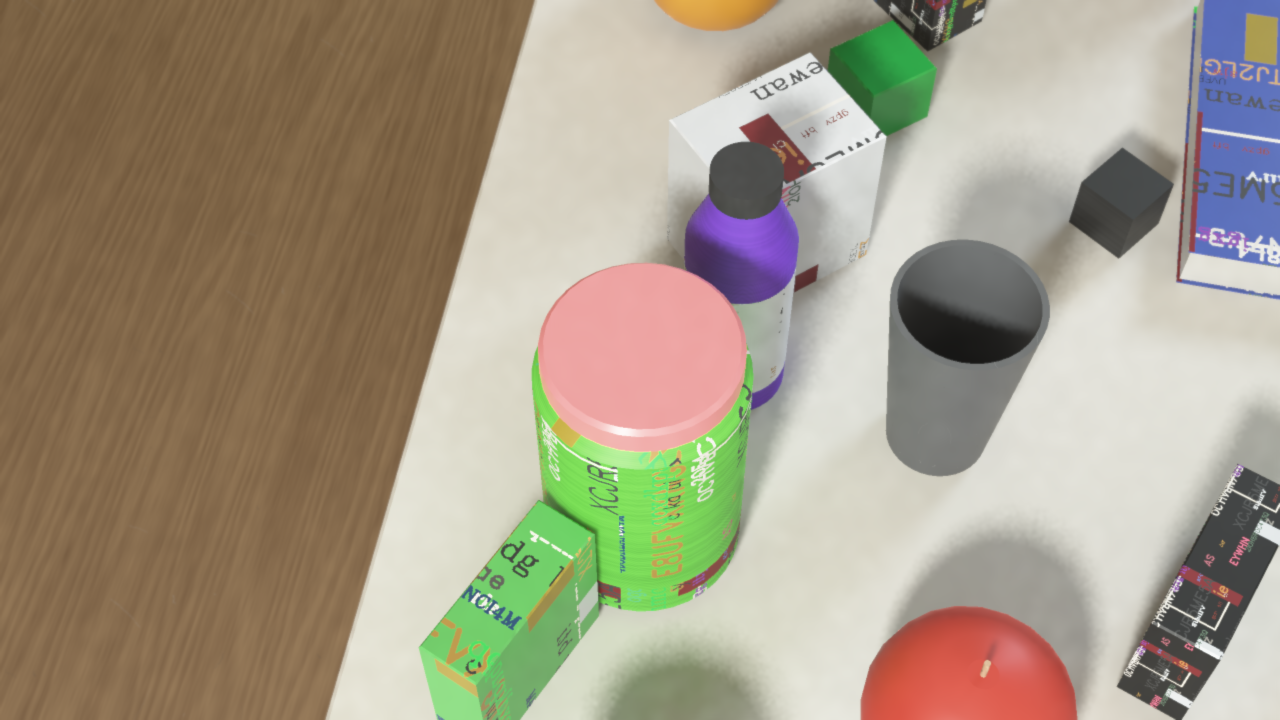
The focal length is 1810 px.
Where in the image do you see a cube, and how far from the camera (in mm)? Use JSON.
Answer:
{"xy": [885, 76], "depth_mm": 897}

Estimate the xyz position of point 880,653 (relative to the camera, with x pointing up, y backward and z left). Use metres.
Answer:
(-0.116, -0.713, -0.095)

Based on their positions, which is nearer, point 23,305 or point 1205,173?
point 1205,173

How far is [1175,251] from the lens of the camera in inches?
34.84

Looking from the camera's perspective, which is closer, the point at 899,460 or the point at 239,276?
the point at 899,460

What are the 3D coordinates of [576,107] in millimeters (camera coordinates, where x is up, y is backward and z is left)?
(131, -937, 33)

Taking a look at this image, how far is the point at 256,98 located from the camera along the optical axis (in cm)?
191.0

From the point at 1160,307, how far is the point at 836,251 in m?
0.16

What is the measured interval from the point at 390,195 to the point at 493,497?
3.507 ft

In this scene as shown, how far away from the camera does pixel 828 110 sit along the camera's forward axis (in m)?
0.82

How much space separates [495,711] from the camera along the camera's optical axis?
2.354 feet

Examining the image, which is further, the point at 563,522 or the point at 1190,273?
the point at 1190,273

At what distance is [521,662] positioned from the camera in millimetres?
715

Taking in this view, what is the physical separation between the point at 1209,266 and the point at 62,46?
1439 mm

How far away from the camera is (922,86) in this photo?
0.91 m

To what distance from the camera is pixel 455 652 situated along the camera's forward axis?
687 millimetres

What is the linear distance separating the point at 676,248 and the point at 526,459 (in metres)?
0.14

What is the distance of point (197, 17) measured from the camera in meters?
1.97
